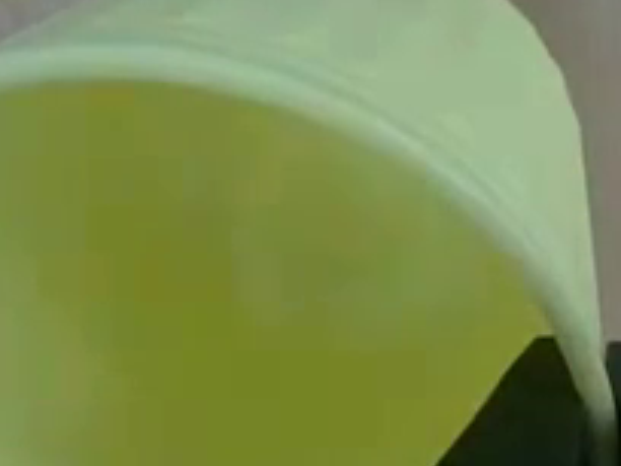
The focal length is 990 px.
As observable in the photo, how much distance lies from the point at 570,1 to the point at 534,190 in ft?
0.358

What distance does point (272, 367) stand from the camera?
0.506 feet

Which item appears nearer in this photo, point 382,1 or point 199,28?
point 199,28

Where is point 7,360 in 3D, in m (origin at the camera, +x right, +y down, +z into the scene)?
(-0.037, 0.016, 0.134)

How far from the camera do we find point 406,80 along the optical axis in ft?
0.310

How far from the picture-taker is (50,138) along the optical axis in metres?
0.133

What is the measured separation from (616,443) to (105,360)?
7.8 cm

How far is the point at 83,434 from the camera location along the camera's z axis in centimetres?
13.9

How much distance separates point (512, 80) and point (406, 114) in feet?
0.118

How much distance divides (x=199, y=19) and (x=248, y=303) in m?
0.067

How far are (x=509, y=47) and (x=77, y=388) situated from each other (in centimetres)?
7.3

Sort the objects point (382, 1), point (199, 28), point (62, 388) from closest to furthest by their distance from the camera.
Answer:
point (199, 28)
point (382, 1)
point (62, 388)

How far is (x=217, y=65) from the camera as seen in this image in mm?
83

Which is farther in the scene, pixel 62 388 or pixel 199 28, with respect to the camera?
pixel 62 388

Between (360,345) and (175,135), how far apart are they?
0.135 ft

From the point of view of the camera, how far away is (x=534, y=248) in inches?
3.32

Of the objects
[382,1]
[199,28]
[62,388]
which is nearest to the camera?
[199,28]

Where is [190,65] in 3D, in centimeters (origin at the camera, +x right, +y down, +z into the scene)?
(-0.9, -1.4, 8.4)

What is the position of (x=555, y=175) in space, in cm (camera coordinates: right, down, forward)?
(2.7, -0.6, 10.8)

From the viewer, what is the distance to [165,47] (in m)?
0.085

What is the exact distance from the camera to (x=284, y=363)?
154 millimetres

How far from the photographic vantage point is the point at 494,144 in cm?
9.6
